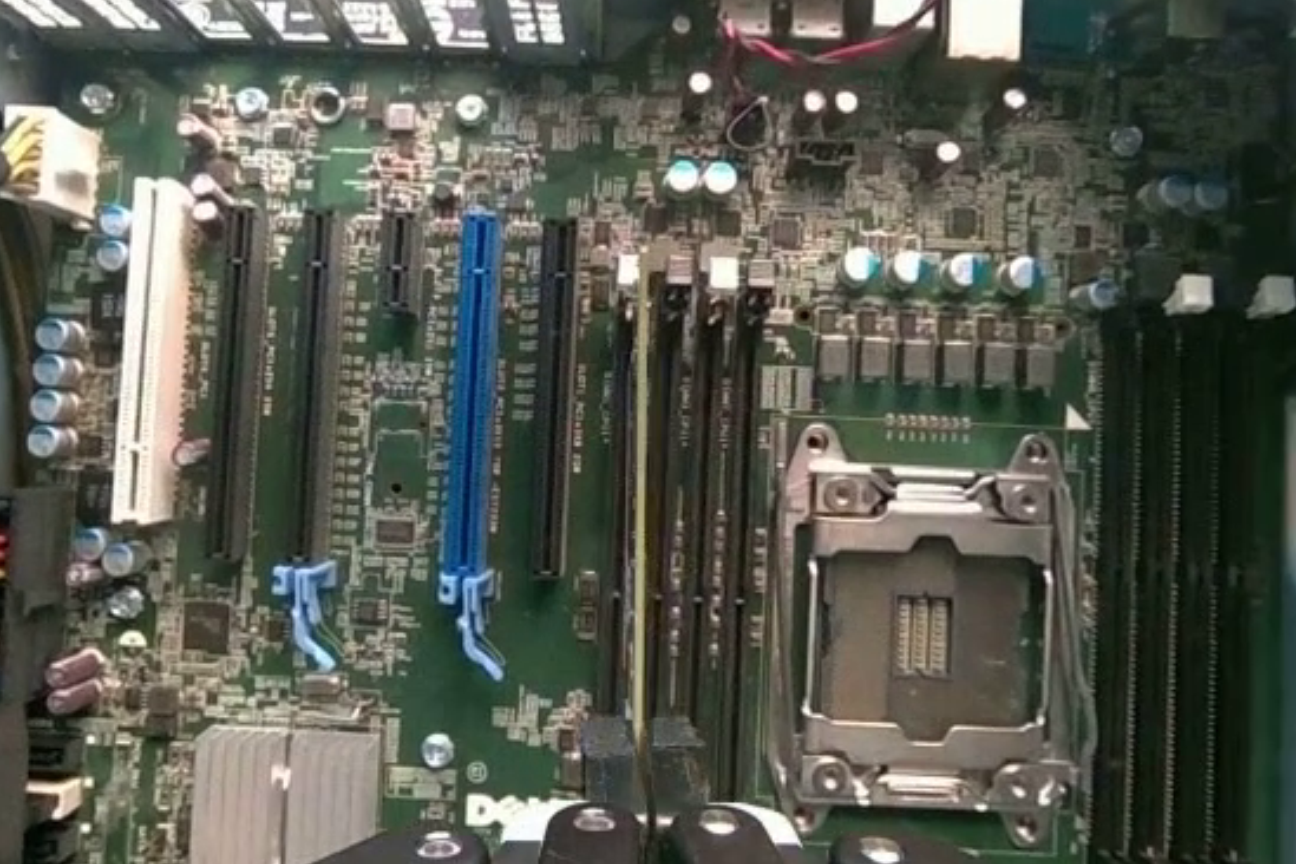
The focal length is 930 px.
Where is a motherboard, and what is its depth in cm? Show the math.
Position in the image: (780, 414)
Opposite edges: (79, 503), (1267, 449)
Apparent size = √((1267 − 79)² + (503 − 449)²) = 1189 px
Physical size ≈ 30.5 cm
Depth = focal length × physical size / apparent size = 930 × 30.5 / 1189 = 23.9 cm
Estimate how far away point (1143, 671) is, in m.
0.231
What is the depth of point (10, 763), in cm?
20.9
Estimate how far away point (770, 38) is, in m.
0.234
